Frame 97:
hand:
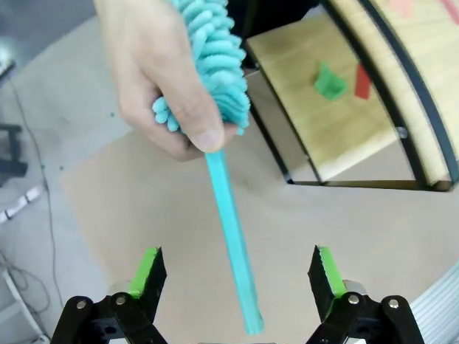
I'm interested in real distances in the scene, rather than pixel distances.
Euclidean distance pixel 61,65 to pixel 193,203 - 156cm
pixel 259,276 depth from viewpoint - 46cm
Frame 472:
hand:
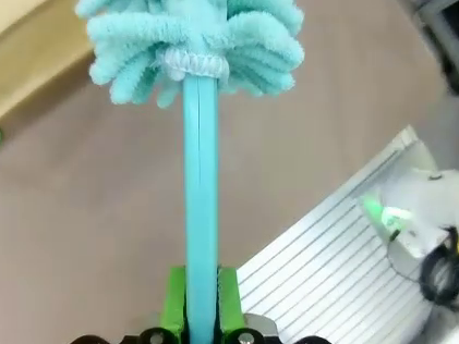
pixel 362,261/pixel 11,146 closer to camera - pixel 11,146
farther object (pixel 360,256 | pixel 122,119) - pixel 360,256
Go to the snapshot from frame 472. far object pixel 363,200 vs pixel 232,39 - pixel 363,200
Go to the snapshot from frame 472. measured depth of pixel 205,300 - 12cm
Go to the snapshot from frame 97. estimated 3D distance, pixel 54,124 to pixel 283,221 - 151cm
